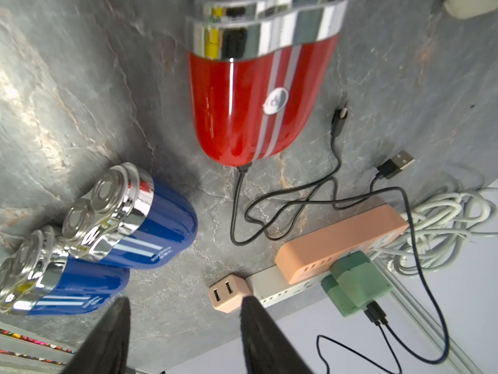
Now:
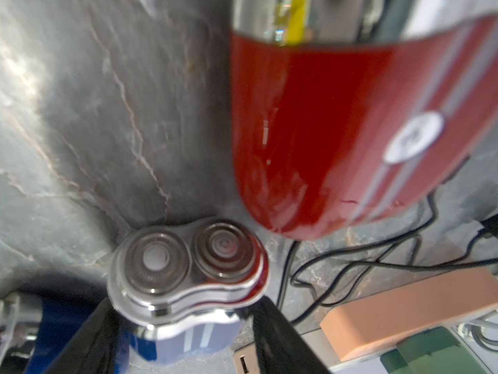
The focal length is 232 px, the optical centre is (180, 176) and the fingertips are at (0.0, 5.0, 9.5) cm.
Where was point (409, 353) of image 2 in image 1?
[337, 273]
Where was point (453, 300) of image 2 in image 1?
[366, 230]
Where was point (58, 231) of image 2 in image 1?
[79, 175]
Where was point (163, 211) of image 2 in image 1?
[150, 159]
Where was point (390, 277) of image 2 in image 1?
[322, 216]
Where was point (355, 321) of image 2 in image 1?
[297, 250]
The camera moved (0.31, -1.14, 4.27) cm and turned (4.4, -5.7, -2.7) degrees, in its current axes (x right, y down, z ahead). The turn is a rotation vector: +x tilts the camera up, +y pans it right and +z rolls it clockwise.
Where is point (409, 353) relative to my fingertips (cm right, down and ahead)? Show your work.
Match in image 1: (337, 273)
Lens distortion: small
Without the rotation = (337, 273) rotated by (-4.4, 5.7, 2.7) degrees = (375, 312)
Parallax in y = 312 − 353 = -41 px
Pixels from centre = 312 − 176 = 136 px
Depth = (focal length × move down − pixels from centre × move ahead) / parallax = (232 × (-1.14) − 136 × 4.27) / (-41) = (-264.48 − 580.72) / (-41) = -845.2 / (-41) = 20.6 cm
Right of the camera ≈ 20.4 cm
Down from the camera ≈ 14.8 cm
Offset = (right, down, depth) − fingertips = (20.4, 14.8, 20.6) − (0.0, 5.0, 9.5) = (20.4, 9.8, 11.1) cm
Between the fingers? no
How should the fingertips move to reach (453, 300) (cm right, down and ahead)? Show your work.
Match in image 1: (366, 230)
Lens distortion: small
Without the rotation = (366, 230) rotated by (-4.4, 5.7, 2.7) degrees = (409, 266)
Parallax in x = 409 − 453 = -44 px
Pixels from centre = 409 − 180 = 229 px
Depth = (focal length × move right − pixels from centre × move ahead) / parallax = (232 × 0.31 − 229 × 4.27) / (-44) = (71.92 − 977.83) / (-44) = -905.91 / (-44) = 20.6 cm
Right of the camera ≈ 24.4 cm
Down from the camera ≈ 10.4 cm
Offset = (right, down, depth) − fingertips = (24.4, 10.4, 20.6) − (0.0, 5.0, 9.5) = (24.4, 5.4, 11.1) cm
Between the fingers? no
